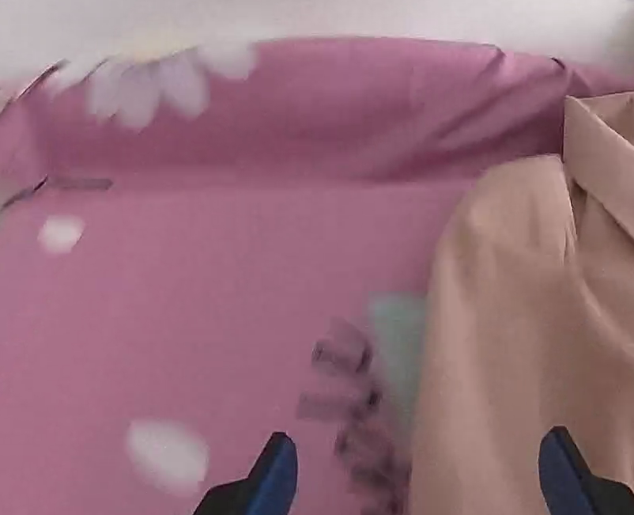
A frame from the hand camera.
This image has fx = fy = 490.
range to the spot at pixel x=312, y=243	24.9 centimeters
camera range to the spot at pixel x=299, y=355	20.0 centimeters
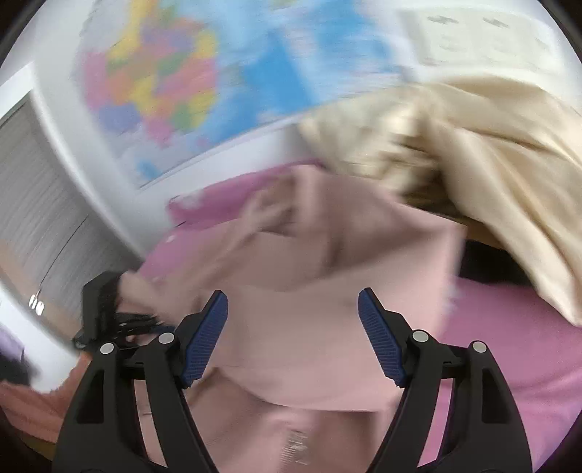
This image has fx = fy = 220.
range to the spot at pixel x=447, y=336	15.4 centimeters
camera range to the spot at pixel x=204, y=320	8.3 centimeters
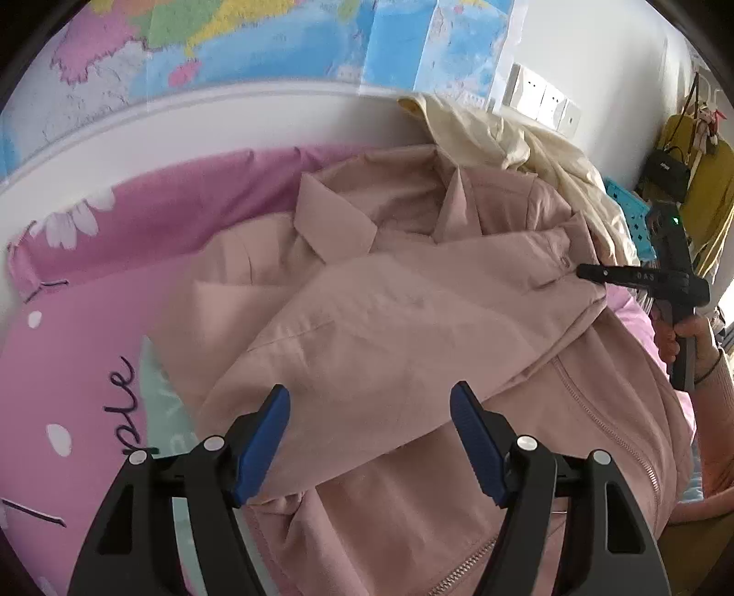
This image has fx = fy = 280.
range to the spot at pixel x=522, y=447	6.7 centimeters
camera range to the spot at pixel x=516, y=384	17.9 centimeters
